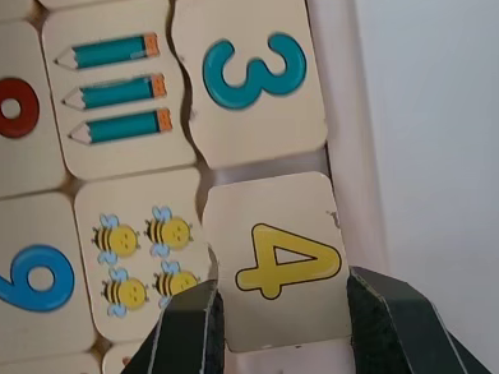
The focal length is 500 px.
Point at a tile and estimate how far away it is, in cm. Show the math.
Position in the image: (243, 44)
Endpoints: (191, 83), (314, 60)
Apparent span = sqrt((314 - 191)^2 + (83 - 60)^2) = 125 px
Actual span ≈ 2.6 cm
Depth = focal length * actual span / apparent span = 500 * 2.6 / 125 = 10.4 cm
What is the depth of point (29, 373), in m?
0.111
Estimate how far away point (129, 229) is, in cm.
10.6
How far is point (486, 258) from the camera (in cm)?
10.8
